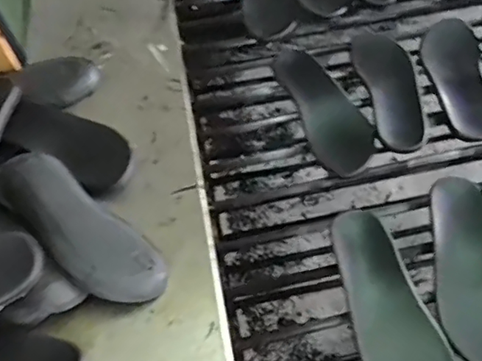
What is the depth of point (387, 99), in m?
0.799
